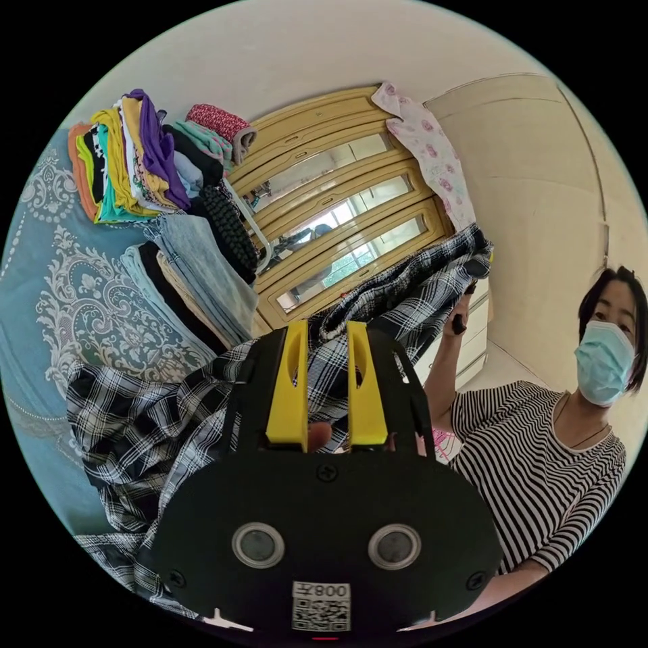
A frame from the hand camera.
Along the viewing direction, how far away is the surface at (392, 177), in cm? It's about 124.7 cm away.
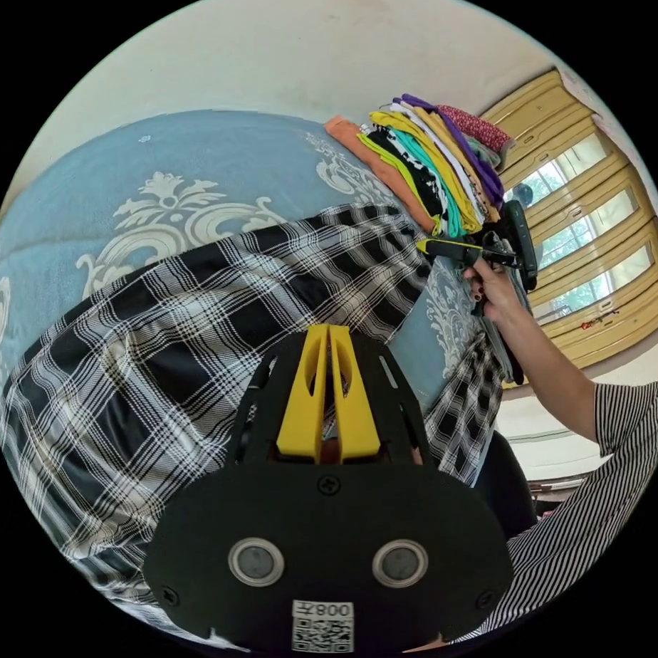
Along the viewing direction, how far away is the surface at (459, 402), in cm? It's about 30.5 cm away.
